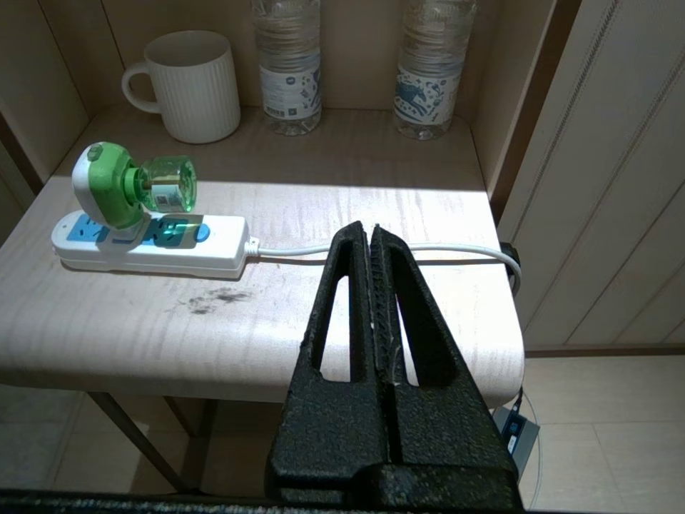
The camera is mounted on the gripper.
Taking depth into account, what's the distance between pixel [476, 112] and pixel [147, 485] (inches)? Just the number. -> 37.9
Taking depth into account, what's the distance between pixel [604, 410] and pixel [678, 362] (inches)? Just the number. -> 10.4
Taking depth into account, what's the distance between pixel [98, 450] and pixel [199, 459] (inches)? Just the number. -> 9.0
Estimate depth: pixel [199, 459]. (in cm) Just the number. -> 100.3
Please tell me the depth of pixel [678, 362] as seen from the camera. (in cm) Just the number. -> 120.9
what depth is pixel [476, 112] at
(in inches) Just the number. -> 22.1
